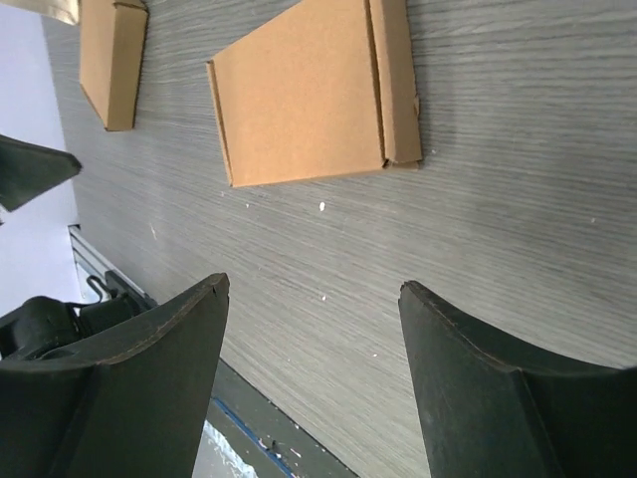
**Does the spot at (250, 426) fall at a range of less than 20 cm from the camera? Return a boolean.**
False

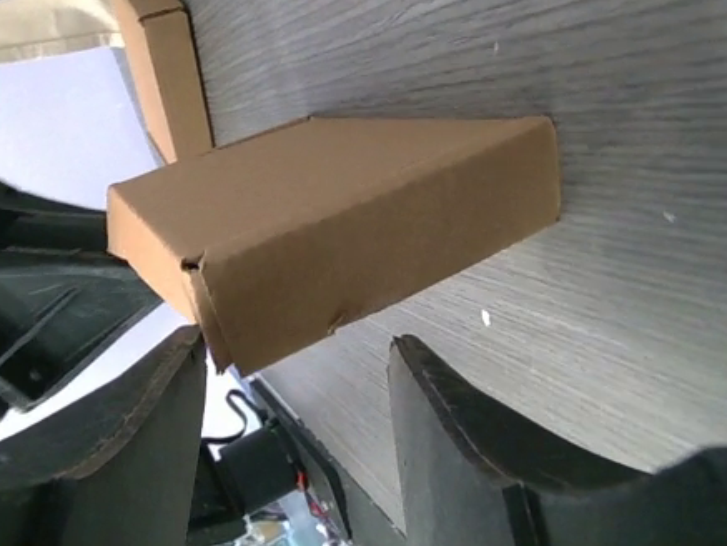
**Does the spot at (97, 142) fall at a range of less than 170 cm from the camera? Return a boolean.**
True

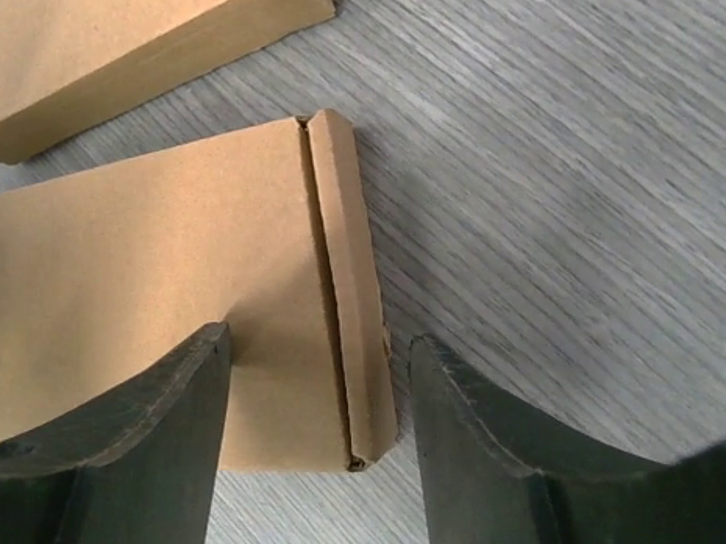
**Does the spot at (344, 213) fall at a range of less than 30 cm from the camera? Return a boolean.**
True

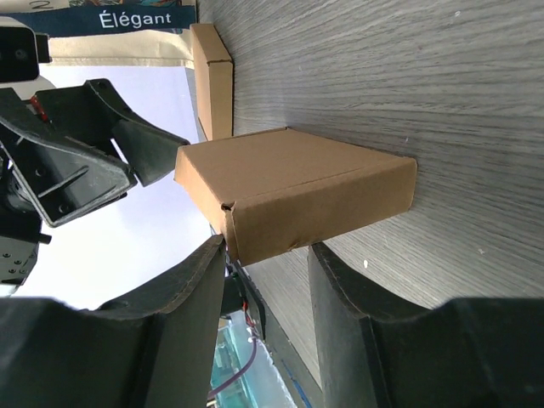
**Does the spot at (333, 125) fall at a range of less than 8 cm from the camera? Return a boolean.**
False

